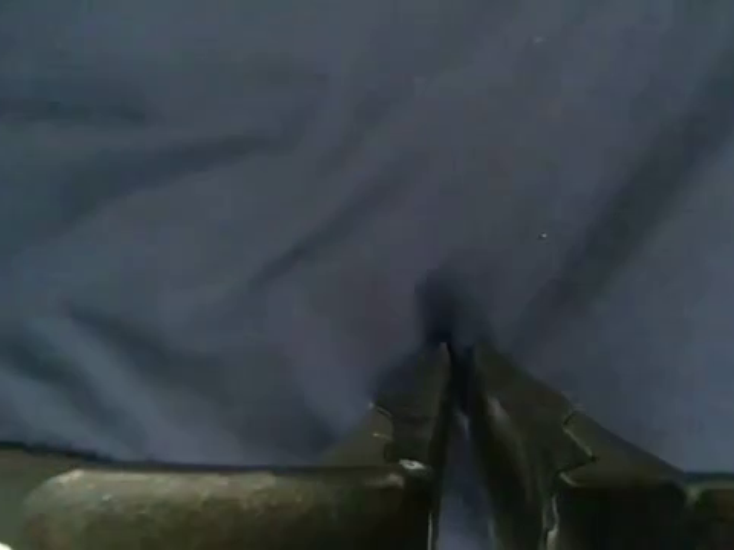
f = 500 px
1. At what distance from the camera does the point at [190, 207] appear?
The camera is 11.7 cm from the point at [190, 207].
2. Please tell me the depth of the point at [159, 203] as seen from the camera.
I'd estimate 11.9 cm.
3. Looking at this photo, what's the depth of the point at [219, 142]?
The camera is 11.4 cm from the point at [219, 142].
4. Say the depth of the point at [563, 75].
Depth: 9.7 cm.
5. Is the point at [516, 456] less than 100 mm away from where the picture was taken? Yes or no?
yes
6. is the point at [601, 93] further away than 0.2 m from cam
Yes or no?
no
